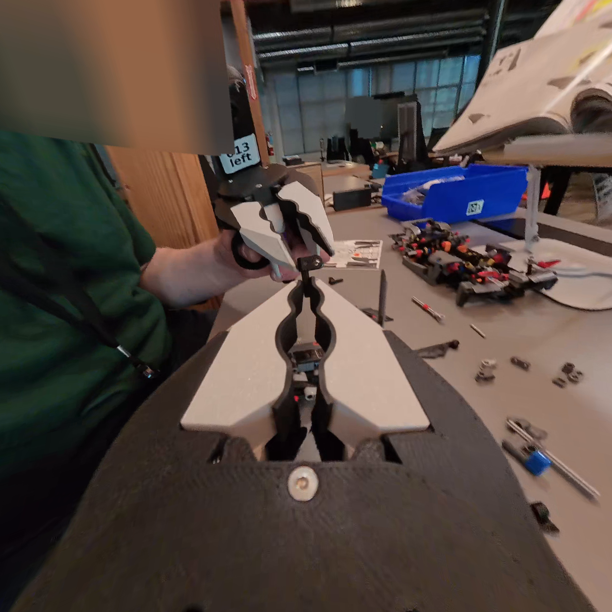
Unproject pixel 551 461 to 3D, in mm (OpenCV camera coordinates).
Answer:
(170, 108, 178)

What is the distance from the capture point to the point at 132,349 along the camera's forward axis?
0.968ft

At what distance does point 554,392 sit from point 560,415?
2.5 centimetres

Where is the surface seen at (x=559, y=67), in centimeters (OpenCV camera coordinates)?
(34.9, -32.9, 35.4)

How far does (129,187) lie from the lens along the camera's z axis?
68.5cm

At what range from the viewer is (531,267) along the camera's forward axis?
0.331 metres

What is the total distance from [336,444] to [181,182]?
750 mm

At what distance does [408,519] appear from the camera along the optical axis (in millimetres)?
45

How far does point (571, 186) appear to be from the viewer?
3457mm

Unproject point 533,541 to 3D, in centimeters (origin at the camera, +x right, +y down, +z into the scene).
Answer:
(4.1, 4.2, 4.6)

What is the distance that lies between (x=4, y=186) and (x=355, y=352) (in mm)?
312

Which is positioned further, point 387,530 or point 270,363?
point 270,363

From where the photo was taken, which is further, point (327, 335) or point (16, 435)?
point (16, 435)

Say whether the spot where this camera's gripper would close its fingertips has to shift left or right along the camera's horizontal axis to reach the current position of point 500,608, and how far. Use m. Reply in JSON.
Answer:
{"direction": "right", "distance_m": 0.027}

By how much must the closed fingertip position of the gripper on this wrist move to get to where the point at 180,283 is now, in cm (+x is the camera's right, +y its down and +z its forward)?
(-18.8, -1.8, 23.2)

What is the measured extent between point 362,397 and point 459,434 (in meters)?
0.024

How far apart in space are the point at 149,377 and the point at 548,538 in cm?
35.5

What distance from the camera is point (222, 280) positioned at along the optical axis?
37.4cm

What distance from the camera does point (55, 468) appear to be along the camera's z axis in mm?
222

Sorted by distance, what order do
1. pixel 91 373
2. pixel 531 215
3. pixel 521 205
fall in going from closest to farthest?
pixel 91 373, pixel 531 215, pixel 521 205

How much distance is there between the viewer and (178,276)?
15.02 inches

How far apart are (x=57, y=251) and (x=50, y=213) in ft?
0.116

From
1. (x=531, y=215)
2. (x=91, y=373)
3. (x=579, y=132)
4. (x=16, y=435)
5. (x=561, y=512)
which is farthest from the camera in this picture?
(x=531, y=215)

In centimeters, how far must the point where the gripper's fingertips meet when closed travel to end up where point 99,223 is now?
27.5

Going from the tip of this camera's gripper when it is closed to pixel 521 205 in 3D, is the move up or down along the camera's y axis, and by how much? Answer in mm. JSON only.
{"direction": "up", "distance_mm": 584}

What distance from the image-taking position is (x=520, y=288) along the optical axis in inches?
12.61

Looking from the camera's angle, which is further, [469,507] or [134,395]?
[134,395]
